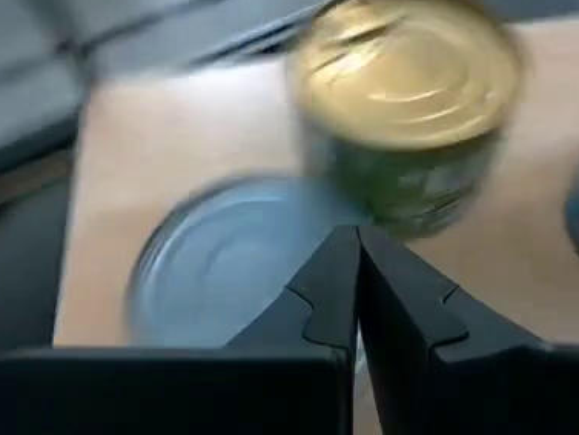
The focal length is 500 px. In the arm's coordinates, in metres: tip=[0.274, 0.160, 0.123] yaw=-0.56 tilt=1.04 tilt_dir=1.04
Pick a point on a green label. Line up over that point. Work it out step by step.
Green label: at (420, 186)
Where the gripper would land: (353, 406)
Error right in the image ≈ 0.025 m
Error up in the image ≈ 0.052 m
Image right, in the arm's axes = (cos(yaw), sin(yaw)) = (cos(-0.56), sin(-0.56)) = (0.847, -0.531)
Image up, in the arm's axes = (-sin(yaw), cos(yaw)) = (0.531, 0.847)
Move = error right * image right + error up * image up = 0.025 * (0.847, -0.531) + 0.052 * (0.531, 0.847) = (0.049, 0.031) m
New position = tip + move = (0.274, 0.160) + (0.049, 0.031) = (0.323, 0.191) m
Distance to move = sqrt(0.049^2 + 0.031^2) = 0.058 m
Lined up to begin with (within 0.02 m)? 0.058 >= 0.02, so no
